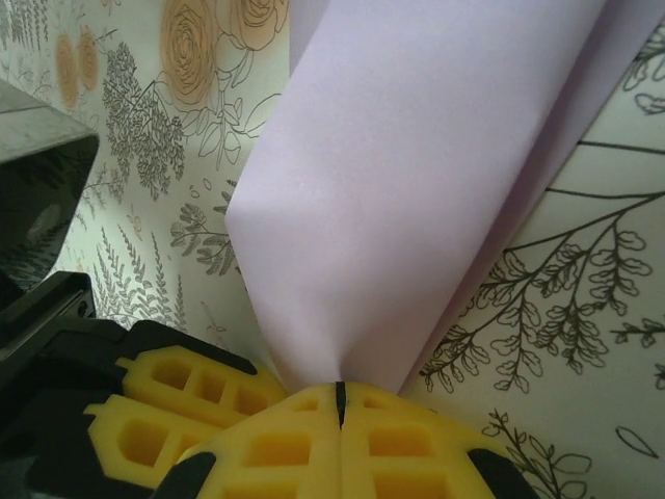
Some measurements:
What's the distance to pixel (280,404) from the camera position? In mm, please. No need to be exact.
approx. 79 mm

How far off is pixel (468,18) from whoever took this picture? In mm, please. No need to be exact.
approx. 64 mm

From where this photo was taken, how far away is pixel (568,482)? In mm, please. No need to be exact.
approx. 70 mm

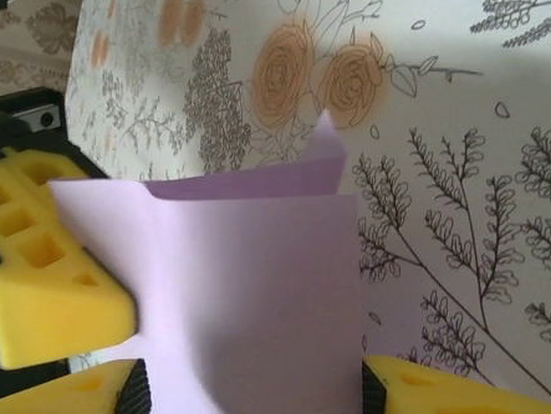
What's the distance to pixel (121,19) from the camera position? In mm, please. No need to be exact.
approx. 398 mm

How far off is pixel (102,127) from whoever took this picture? In mm, please. No need to be exact.
approx. 418 mm

From where this photo was taken, how far away is pixel (311,400)? In mm, please. No need to be exact.
approx. 94 mm

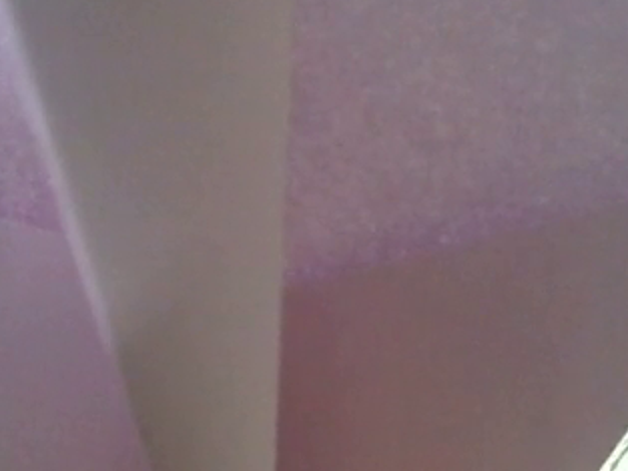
What's the distance to pixel (65,441) from the camera position? In mm, please. No need to be exact.
approx. 75 mm

How far off is pixel (436,467) from whoever took this picture? In mm, please. No need to be exact.
approx. 83 mm

From where this photo was taken, how far away is pixel (81,419)? In mm, please. No need to be exact.
approx. 74 mm

